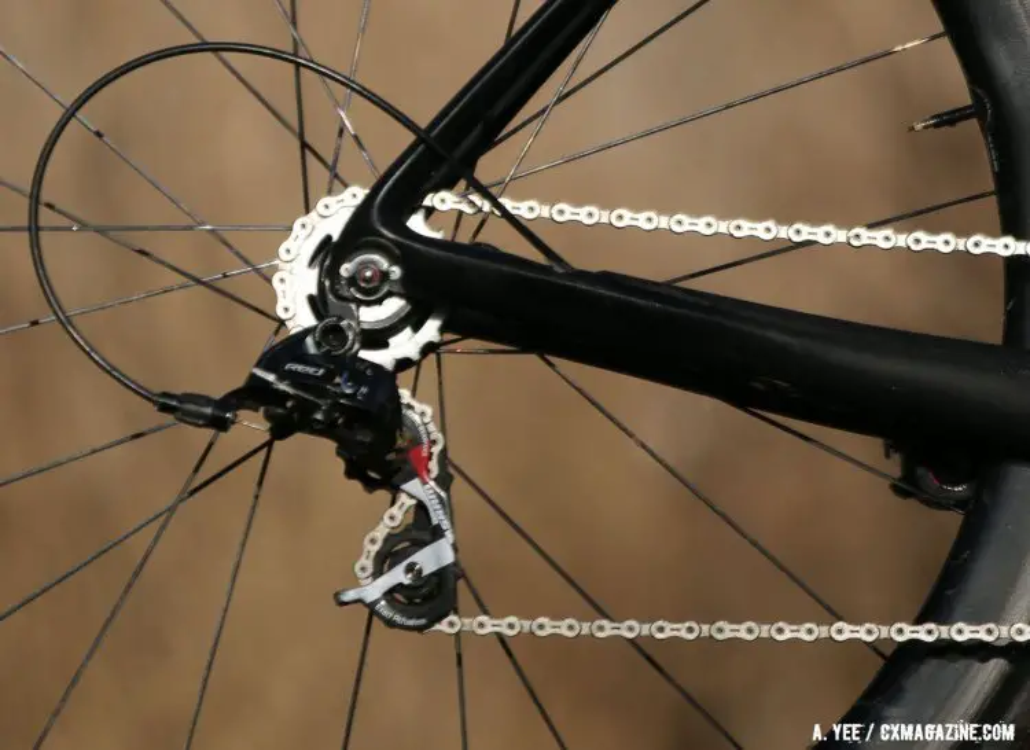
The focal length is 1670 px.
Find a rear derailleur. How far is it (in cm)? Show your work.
Position in the image: (370, 459)
Edges: (295, 333), (449, 613)
Span in pixels = √((449 − 295)² + (613 − 333)²) = 320 px
Physical span ≈ 13.2 cm
Depth = focal length × physical span ÷ span in pixels = 1670 × 13.2 ÷ 320 = 68.9 cm
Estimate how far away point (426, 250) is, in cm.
68.2
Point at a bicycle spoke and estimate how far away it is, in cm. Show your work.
Position in the image: (717, 110)
Edges: (486, 184), (940, 36)
Span in pixels = √((940 − 486)² + (184 − 36)²) = 478 px
Physical span ≈ 22.2 cm
Depth = focal length × physical span ÷ span in pixels = 1670 × 22.2 ÷ 478 = 77.6 cm
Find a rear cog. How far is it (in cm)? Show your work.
Position in the image: (355, 285)
Edges: (293, 228), (423, 349)
Span in pixels = √((423 − 293)² + (349 − 228)²) = 178 px
Physical span ≈ 7.5 cm
Depth = focal length × physical span ÷ span in pixels = 1670 × 7.5 ÷ 178 = 70.4 cm
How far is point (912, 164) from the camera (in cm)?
99.7
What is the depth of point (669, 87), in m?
1.014
